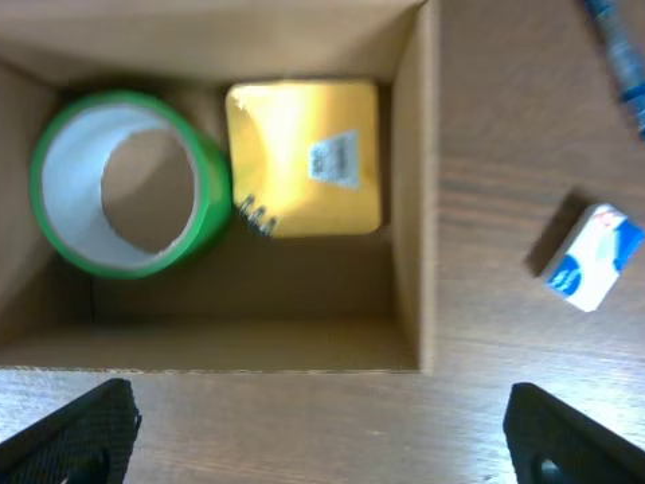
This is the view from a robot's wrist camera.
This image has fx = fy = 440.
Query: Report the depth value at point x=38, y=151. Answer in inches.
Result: 8
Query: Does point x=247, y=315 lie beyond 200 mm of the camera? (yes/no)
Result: yes
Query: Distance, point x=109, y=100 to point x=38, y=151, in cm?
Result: 4
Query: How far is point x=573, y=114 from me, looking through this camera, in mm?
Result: 243
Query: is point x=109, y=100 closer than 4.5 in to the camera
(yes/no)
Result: no
